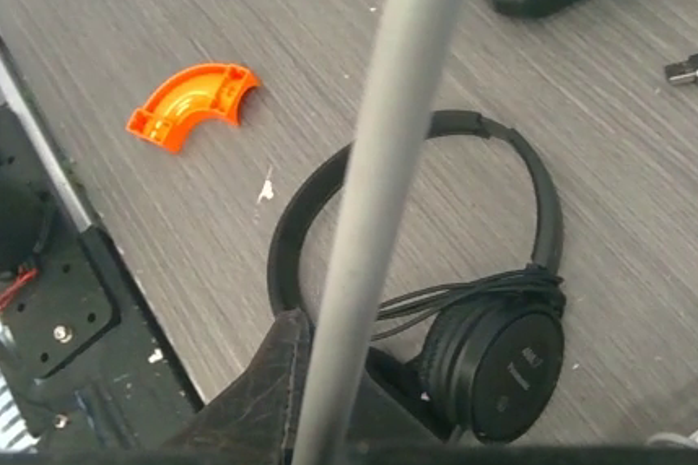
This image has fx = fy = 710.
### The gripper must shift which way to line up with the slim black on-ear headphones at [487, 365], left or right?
Right.

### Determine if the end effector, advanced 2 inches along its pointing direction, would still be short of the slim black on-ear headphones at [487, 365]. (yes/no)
Yes.

